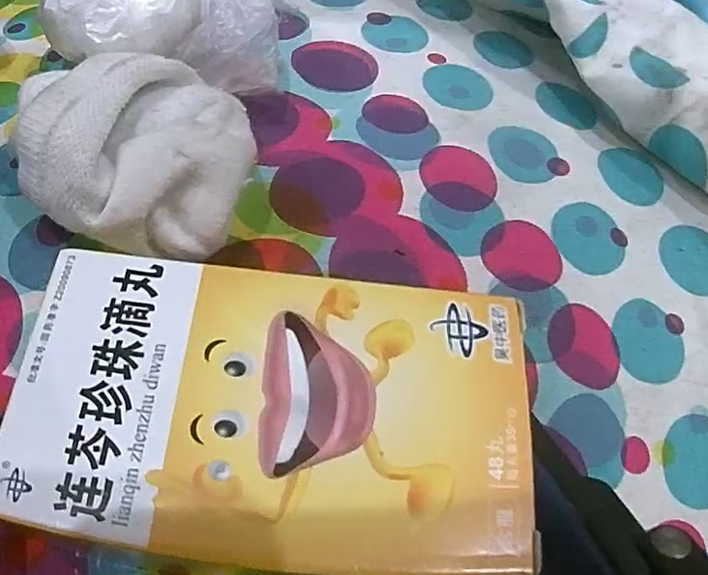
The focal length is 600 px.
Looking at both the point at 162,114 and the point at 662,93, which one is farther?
the point at 662,93

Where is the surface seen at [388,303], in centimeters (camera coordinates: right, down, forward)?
(0.6, 0.3, 10.4)

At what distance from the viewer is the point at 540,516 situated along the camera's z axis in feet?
0.300

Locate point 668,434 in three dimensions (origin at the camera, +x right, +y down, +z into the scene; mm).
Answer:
(79, 37, 130)

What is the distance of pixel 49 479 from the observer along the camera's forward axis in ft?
0.256

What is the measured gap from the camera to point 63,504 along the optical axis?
0.251ft

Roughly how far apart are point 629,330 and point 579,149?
66 millimetres

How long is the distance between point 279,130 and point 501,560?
0.419 feet

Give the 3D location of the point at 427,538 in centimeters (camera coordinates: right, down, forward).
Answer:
(1.2, 3.7, 8.4)

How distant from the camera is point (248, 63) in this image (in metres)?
0.158

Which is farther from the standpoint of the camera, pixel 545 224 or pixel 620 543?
pixel 545 224

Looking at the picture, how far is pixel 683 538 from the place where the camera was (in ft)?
0.243

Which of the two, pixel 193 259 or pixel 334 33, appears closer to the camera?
pixel 193 259

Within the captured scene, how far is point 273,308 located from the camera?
0.328 feet

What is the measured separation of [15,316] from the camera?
122 millimetres

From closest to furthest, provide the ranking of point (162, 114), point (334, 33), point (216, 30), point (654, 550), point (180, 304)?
point (654, 550) < point (180, 304) < point (162, 114) < point (216, 30) < point (334, 33)

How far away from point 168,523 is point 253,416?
21 mm

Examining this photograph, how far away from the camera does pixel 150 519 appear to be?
0.256ft

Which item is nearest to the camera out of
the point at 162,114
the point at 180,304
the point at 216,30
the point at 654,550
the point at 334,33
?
the point at 654,550

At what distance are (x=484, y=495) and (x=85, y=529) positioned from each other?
2.37 inches

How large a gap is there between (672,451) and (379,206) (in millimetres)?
99

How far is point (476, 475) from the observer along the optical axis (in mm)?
90

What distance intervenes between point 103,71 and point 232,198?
1.74 inches
